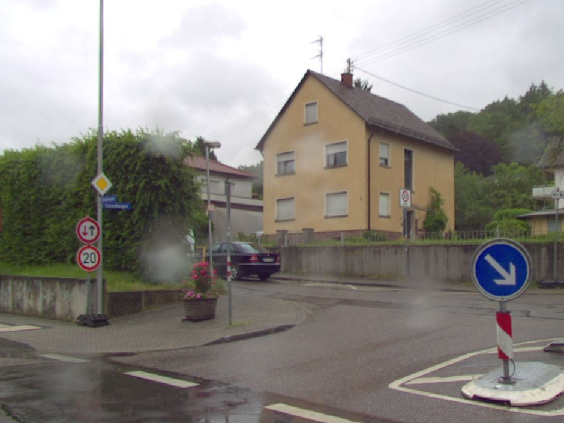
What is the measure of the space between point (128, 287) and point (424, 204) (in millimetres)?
24412

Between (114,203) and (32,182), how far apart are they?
7785mm

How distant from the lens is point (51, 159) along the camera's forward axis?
20023 millimetres

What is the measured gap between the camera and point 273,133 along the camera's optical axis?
1473 inches

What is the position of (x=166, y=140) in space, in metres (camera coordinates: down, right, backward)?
(-1.87, -3.12, -16.64)

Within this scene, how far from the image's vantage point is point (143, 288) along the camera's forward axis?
15.5m

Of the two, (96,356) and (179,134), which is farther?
(179,134)

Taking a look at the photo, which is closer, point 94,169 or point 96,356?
point 96,356

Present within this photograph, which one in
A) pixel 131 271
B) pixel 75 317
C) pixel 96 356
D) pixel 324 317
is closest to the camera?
pixel 96 356

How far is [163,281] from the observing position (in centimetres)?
1640

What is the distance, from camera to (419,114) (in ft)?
22.2

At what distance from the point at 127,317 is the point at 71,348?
3.70 metres

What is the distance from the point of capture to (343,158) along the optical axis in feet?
121

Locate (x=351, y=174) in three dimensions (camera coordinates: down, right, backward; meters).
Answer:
(-1.93, 3.85, -32.68)

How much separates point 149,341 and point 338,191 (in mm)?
22812

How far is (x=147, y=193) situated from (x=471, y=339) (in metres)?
11.5

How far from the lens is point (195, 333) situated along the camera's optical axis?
11.9m

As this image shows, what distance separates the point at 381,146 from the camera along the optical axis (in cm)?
3358

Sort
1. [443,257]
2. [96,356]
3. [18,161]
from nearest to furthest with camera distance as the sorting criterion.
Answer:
[96,356] → [443,257] → [18,161]

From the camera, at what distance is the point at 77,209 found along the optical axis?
19310mm

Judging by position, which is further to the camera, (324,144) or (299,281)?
(324,144)

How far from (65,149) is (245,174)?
31229 mm

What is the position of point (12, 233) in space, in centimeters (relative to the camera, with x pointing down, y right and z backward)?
(85, -1014, -2328)
